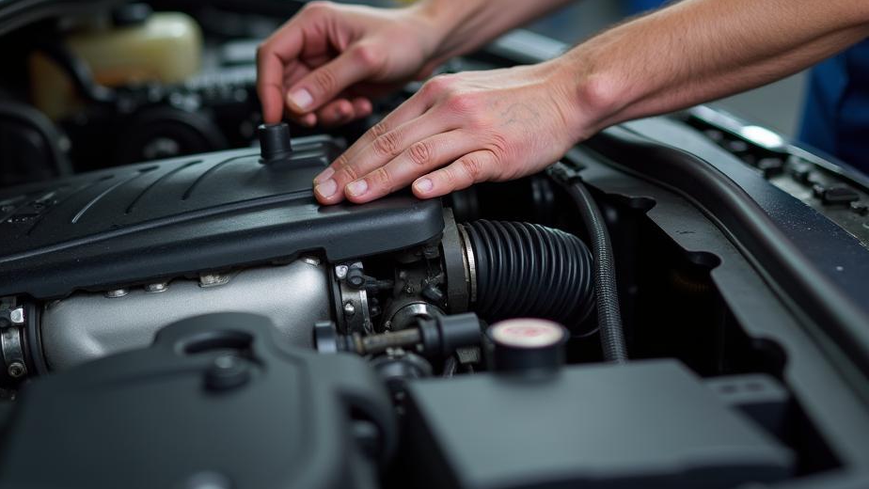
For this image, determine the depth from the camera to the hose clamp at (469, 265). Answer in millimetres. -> 1151 mm
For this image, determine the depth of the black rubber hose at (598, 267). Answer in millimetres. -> 1139 mm
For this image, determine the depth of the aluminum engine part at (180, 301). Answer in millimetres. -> 1111 mm
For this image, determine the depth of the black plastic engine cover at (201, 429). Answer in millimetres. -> 881 mm
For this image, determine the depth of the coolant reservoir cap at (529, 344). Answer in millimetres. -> 948 mm
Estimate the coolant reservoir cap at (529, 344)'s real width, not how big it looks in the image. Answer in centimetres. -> 4.2 cm
